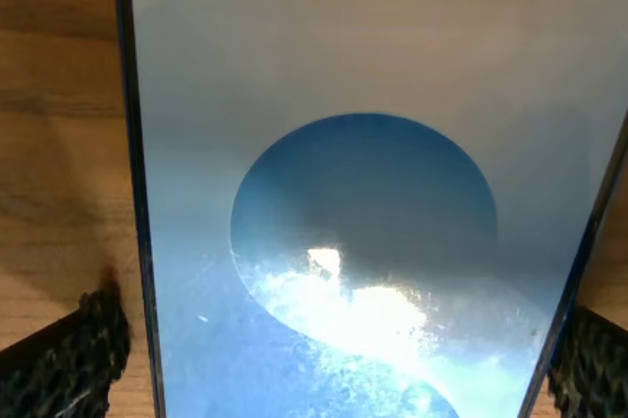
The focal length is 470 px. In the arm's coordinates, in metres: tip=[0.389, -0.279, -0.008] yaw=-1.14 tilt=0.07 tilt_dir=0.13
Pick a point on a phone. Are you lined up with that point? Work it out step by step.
Phone: at (392, 58)
Where the gripper would land: (331, 333)
Error right in the image ≈ 0.008 m
Error up in the image ≈ 0.057 m
Image right, in the arm's axes = (cos(yaw), sin(yaw)) = (cos(-1.14), sin(-1.14)) = (0.418, -0.909)
Image up, in the arm's axes = (-sin(yaw), cos(yaw)) = (0.909, 0.418)
Move = error right * image right + error up * image up = 0.008 * (0.418, -0.909) + 0.057 * (0.909, 0.418) = (0.055, 0.017) m
Goal = tip + move = (0.389, -0.279) + (0.055, 0.017) = (0.444, -0.262) m
Distance to move = sqrt(0.055^2 + 0.017^2) = 0.058 m
Lined up (within 0.02 m)? 0.058 >= 0.02, so no
